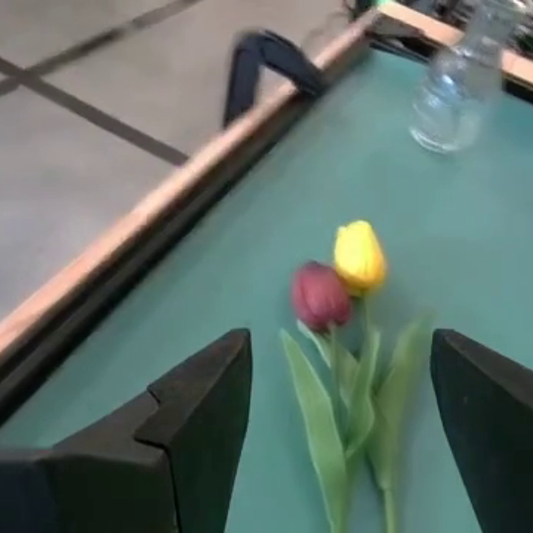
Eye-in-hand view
[request] An instruction says 'move ___ from the red tulip at column 319, row 290 to reach the leaf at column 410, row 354' in the camera's view. Which word would make it wrong, right or left?
[reply] left
[request] Suppose the picture is mirrored left-to-right. Is the leaf then to the left or right of the red tulip at column 319, row 290?
[reply] left
[request] If the image were displayed upside down on a monitor, which of the leaf or the yellow tulip at column 357, row 258 would a viewer see further down the screen?
[reply] the yellow tulip
[request] Which half of the photo could be discarded by mistake without losing the yellow tulip at column 357, row 258, left or right?
[reply] left
